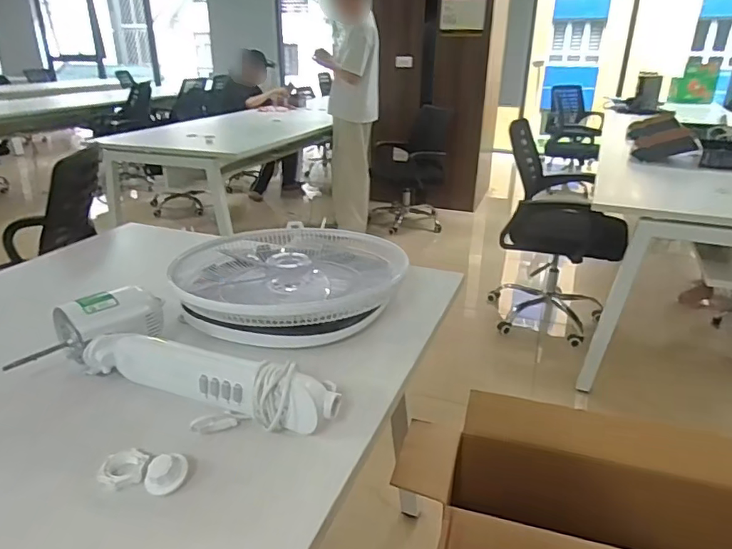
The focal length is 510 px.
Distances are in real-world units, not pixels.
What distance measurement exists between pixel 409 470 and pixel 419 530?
2.168 feet

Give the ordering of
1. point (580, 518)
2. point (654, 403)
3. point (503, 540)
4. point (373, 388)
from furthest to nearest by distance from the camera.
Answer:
point (654, 403) > point (580, 518) > point (503, 540) > point (373, 388)

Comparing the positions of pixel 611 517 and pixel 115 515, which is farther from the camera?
pixel 611 517

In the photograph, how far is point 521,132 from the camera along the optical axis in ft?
7.759

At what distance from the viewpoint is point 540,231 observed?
7.958 feet

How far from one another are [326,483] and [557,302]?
7.558 ft

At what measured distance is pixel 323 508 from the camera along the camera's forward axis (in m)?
0.588

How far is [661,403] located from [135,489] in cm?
236.3

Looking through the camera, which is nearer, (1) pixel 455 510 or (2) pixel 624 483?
(1) pixel 455 510

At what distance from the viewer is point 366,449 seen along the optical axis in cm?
68.2

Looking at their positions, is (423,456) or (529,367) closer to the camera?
(423,456)

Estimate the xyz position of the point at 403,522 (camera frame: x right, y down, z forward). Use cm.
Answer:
(10.9, 72.3, 149.8)

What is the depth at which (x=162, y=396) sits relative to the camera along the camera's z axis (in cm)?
80.2

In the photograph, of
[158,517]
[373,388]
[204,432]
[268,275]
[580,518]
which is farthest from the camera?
[580,518]

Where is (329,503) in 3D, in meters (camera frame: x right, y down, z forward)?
(-0.042, 0.265, 0.595)

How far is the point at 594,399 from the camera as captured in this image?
6.901 ft

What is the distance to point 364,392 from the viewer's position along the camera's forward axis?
77.4 cm

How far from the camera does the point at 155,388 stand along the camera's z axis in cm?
77.9

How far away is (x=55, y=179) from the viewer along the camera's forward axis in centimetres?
154.6

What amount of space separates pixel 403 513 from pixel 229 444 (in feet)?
3.306

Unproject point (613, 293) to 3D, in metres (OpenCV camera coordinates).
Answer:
(0.944, 0.073, 1.971)

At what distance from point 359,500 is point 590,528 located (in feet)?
1.954

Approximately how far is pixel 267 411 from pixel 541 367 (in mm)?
2155
